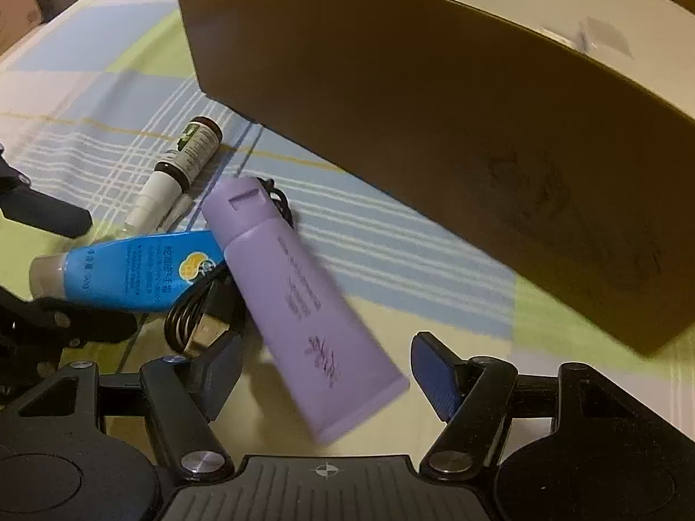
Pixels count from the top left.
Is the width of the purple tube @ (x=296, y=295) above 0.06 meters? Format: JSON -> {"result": false}
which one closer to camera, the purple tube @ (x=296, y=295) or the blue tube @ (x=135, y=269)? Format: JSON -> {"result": "purple tube"}
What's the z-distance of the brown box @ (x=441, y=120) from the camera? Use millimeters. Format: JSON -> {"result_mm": 167}
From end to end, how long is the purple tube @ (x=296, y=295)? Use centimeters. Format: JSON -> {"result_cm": 11.1}
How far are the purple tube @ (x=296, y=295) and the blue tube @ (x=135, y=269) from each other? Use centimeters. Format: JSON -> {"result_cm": 8.6}
